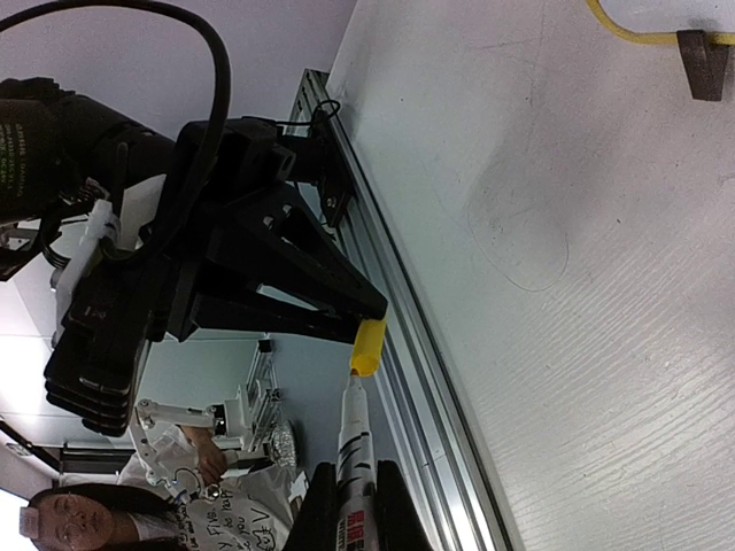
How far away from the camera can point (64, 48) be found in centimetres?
41.8

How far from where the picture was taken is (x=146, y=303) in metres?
0.09

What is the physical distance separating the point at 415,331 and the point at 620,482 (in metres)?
0.21

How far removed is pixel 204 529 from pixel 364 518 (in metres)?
1.02

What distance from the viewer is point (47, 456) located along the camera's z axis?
103.56 inches

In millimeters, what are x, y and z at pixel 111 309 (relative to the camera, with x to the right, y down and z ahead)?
(-62, 8, 86)

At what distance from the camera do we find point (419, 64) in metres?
0.34

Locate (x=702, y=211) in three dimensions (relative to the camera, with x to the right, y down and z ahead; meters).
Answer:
(0.154, -0.029, 0.130)

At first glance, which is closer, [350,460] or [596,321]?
[350,460]

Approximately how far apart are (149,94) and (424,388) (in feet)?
1.97

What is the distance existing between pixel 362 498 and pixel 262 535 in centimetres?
98.7

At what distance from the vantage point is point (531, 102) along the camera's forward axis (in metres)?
0.23

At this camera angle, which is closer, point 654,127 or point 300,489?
point 654,127

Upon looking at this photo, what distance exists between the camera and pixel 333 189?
48.0 cm

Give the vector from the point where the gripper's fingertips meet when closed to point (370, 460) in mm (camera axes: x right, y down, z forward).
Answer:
(1, -3, 3)

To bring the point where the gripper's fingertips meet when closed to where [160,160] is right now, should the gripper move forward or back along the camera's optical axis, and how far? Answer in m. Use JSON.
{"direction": "forward", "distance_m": 0.063}

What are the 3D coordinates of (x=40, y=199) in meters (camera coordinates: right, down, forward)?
(-0.140, -0.034, 0.132)

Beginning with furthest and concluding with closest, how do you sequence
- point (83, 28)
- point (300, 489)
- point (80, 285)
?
point (300, 489)
point (83, 28)
point (80, 285)

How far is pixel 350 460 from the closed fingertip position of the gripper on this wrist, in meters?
0.006

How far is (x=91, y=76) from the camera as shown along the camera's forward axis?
0.47 meters

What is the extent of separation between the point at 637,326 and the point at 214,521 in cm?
102.1

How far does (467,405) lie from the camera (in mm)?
282

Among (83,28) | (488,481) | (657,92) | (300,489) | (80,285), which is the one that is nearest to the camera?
(80,285)

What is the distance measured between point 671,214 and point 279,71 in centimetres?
60.3

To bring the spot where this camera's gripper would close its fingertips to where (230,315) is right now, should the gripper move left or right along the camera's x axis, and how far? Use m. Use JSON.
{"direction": "left", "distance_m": 0.057}

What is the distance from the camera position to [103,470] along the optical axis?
281.1 cm

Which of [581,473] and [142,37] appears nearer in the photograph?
[581,473]
